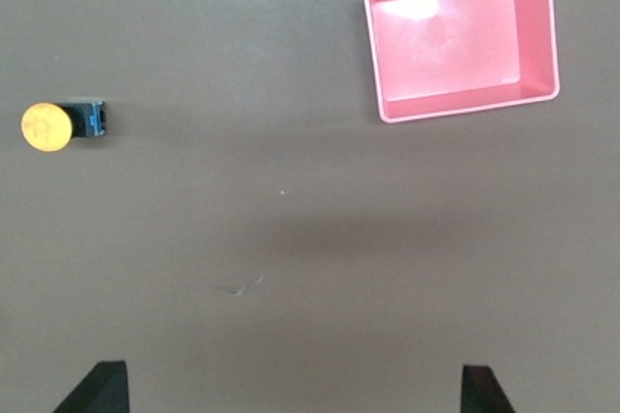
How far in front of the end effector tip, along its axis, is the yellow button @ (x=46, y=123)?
I'd say 29.2 centimeters.
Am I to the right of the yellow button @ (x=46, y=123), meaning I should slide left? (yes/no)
Yes.
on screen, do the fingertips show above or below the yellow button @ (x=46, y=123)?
The fingertips appear below the yellow button @ (x=46, y=123) in the image.
